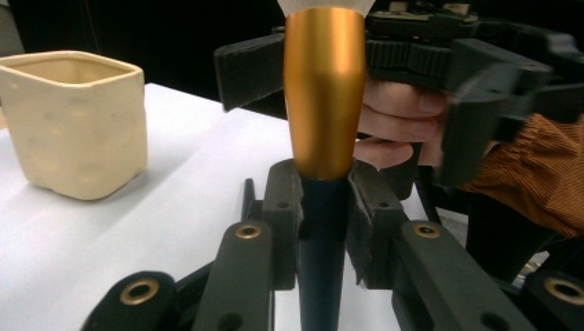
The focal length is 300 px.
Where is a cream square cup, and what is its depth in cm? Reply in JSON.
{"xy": [72, 93], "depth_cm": 21.0}
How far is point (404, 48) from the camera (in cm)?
14.3
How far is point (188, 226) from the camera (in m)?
0.264
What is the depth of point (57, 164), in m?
0.239
